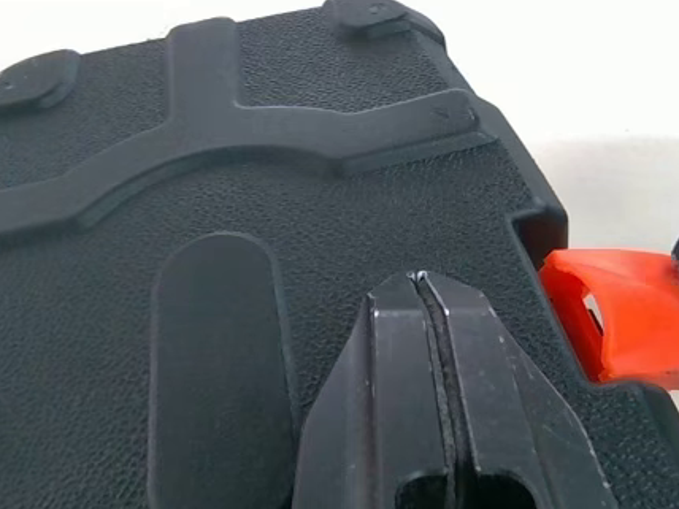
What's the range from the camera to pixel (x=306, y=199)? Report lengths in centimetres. About 13.1 cm.
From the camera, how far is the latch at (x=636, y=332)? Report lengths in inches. About 4.1 in.
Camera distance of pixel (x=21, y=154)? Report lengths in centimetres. About 15.9 cm.
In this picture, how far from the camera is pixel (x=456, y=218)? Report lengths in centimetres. About 12.2 cm.
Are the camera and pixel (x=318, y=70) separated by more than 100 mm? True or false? True.
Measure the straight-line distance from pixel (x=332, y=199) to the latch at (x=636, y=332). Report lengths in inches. About 2.5 in.
